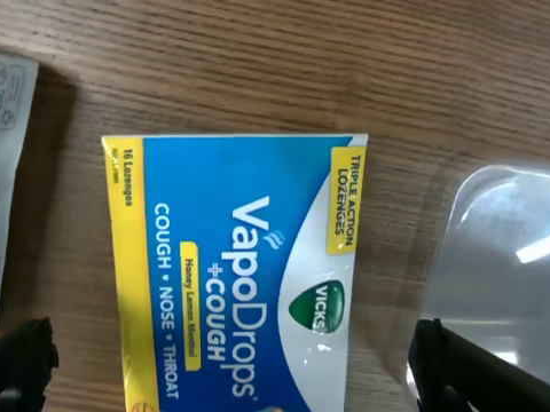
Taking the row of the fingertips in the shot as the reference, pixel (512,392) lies below it.
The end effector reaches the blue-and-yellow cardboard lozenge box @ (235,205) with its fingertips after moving 0.1 cm right, 2.2 cm up and 3.3 cm forward.
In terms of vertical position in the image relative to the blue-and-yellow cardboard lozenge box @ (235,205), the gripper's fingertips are further down.
